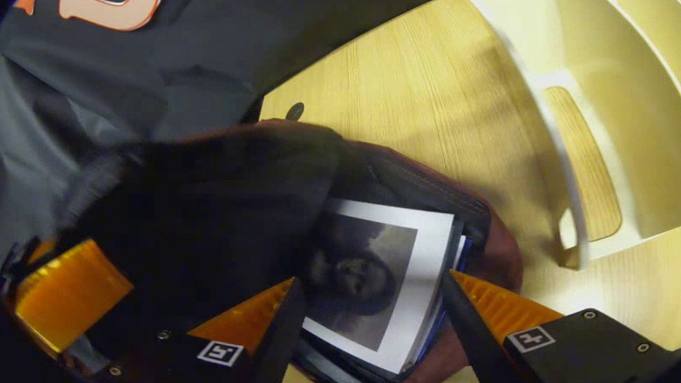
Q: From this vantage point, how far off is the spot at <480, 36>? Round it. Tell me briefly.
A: Estimated at 29 centimeters.
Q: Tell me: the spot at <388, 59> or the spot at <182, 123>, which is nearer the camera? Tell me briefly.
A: The spot at <388, 59>, I think.
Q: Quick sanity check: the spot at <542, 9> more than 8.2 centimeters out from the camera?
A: Yep
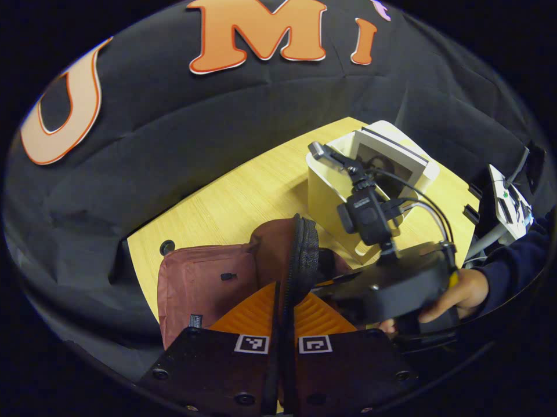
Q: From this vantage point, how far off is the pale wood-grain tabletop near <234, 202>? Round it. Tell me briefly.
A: Estimated at 52 centimeters.
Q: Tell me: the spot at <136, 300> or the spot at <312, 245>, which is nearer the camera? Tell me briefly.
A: The spot at <312, 245>, I think.
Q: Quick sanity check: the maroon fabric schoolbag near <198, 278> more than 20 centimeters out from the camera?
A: Yep
